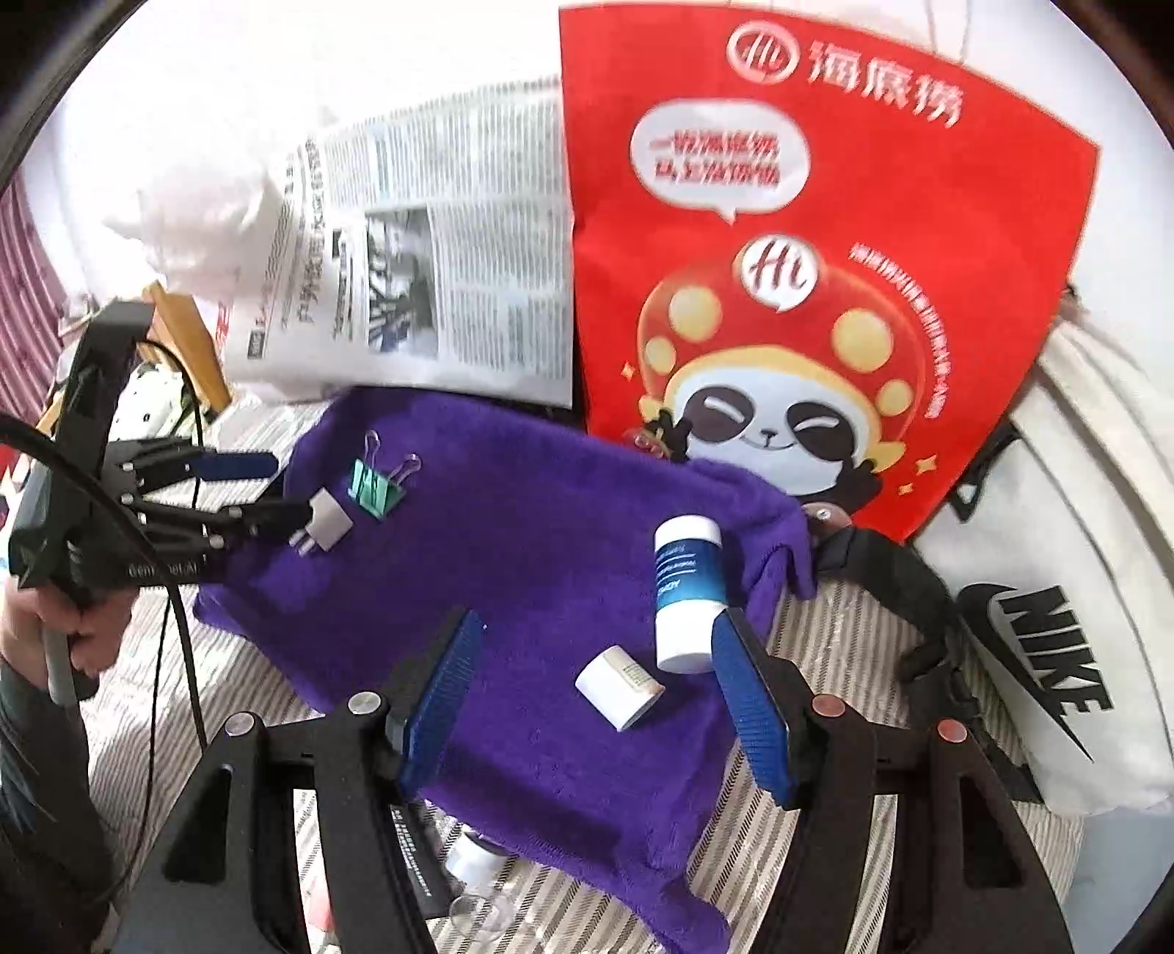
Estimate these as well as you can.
Give your best guess for how wide the small white bottle at (x=690, y=581) is. Measure in metres. 0.033
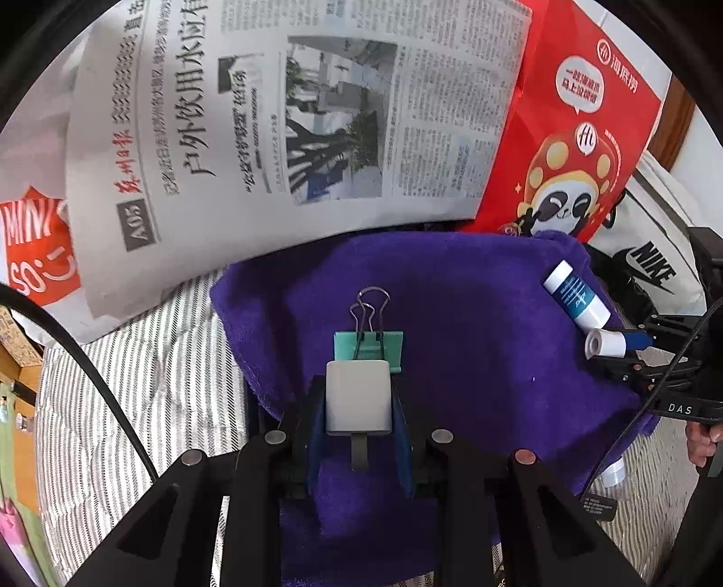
Give your best guess for how wide the small white charger block is. Measure in metres. 0.024
